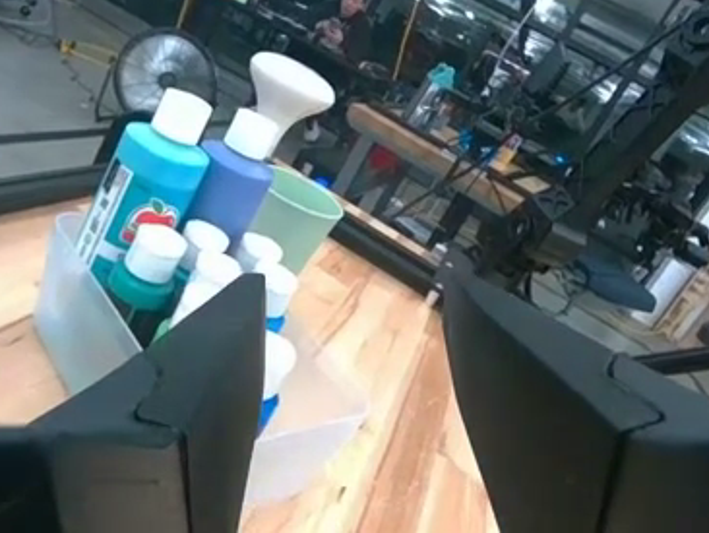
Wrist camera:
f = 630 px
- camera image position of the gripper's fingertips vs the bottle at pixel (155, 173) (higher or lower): lower
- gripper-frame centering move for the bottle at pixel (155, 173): left by 9.1 centimeters; down by 4.9 centimeters
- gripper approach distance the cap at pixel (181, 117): 23.2 centimeters
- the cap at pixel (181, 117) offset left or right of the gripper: left by 7.9 centimeters
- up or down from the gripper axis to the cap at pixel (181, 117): down
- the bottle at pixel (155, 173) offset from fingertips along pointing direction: 21.7 centimeters
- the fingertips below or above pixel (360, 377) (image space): above
